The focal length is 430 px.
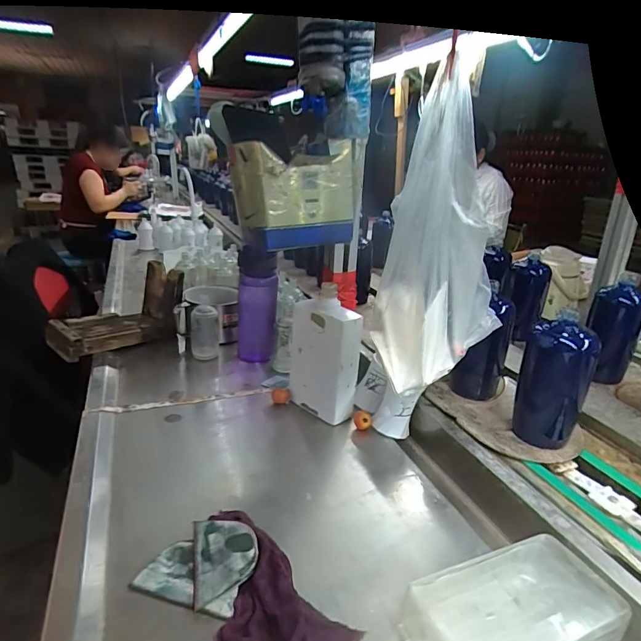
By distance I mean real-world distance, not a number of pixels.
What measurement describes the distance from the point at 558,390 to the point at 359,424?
0.279 metres

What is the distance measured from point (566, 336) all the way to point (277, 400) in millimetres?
425

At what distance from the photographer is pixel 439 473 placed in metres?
0.607

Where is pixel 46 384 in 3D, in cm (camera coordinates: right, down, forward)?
(-66.9, 15.5, 104.3)

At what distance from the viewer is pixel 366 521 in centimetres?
48.3

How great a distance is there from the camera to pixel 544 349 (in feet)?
1.893

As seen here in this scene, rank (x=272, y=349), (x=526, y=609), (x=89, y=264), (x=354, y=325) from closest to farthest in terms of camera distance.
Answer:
(x=526, y=609) < (x=354, y=325) < (x=272, y=349) < (x=89, y=264)

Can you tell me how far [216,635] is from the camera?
347mm

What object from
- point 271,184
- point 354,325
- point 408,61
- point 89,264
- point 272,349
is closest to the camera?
point 271,184

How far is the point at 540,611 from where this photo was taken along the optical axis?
1.138 feet

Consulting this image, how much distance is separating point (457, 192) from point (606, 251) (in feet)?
2.356

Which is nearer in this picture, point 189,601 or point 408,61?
point 189,601

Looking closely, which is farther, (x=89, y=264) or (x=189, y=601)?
(x=89, y=264)

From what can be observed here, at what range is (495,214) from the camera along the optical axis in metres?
2.029

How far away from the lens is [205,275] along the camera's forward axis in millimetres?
1154

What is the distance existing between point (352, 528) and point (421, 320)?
24.1 centimetres

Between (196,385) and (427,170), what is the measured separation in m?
0.549

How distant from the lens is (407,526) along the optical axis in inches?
18.89

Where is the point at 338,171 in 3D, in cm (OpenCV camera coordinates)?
(2.4, -20.1, 57.9)

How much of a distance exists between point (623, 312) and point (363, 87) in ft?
1.913

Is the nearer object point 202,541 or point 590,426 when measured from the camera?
point 202,541

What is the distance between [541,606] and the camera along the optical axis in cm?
35.1

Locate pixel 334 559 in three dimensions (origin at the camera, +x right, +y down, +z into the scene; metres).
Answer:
(0.015, 0.243, 0.434)
